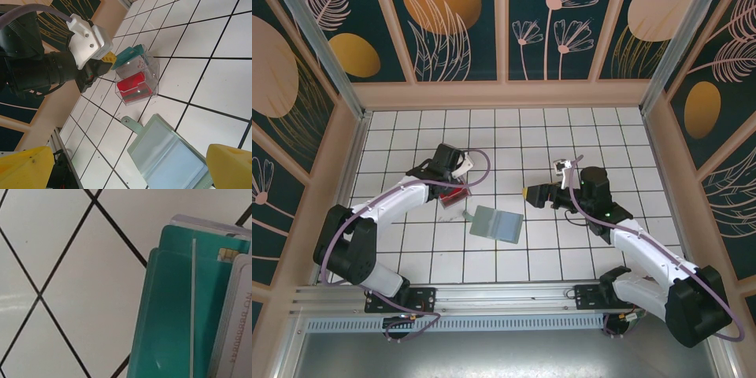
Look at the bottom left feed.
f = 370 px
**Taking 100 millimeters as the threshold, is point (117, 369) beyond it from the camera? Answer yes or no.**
Yes

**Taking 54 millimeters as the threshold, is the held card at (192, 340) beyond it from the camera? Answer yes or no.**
Yes

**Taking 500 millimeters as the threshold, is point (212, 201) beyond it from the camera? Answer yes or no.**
No

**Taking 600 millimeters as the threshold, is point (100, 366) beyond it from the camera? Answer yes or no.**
No

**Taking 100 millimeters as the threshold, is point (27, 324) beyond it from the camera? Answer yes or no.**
Yes

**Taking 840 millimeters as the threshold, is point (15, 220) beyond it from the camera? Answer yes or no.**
No

